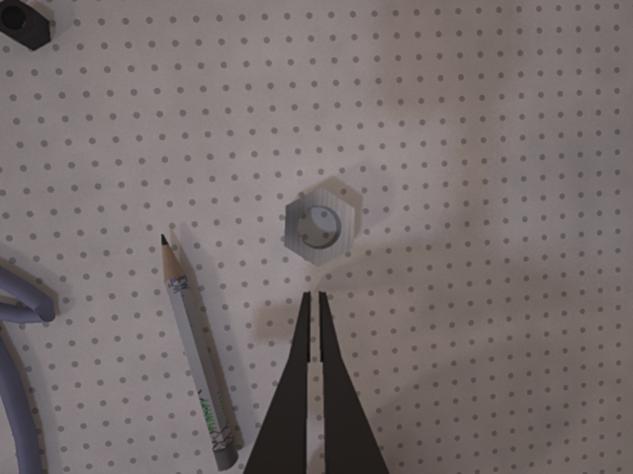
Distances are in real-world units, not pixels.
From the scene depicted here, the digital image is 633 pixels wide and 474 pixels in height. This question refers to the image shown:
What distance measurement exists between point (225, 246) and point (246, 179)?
0.03 meters

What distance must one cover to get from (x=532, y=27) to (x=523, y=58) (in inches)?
0.53

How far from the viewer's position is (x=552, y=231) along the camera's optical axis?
0.393ft

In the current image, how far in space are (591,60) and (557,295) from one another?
103mm

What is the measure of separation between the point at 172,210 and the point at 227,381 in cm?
7.5

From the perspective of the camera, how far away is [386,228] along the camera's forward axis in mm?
115

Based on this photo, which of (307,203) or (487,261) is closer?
(307,203)

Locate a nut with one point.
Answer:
(344, 227)

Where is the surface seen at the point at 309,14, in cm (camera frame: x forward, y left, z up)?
(10.7, 0.3, 8.9)

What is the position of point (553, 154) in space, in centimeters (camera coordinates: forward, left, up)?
(11.8, -10.3, 3.6)

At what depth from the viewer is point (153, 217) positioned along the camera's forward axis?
4.25 inches

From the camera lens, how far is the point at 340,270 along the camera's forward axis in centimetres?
11.4

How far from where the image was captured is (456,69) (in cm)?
11.3

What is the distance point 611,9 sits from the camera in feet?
0.38

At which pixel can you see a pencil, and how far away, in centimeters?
(198, 359), 10.4 centimeters

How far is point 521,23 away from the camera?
113 millimetres

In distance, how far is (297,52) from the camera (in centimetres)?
10.8
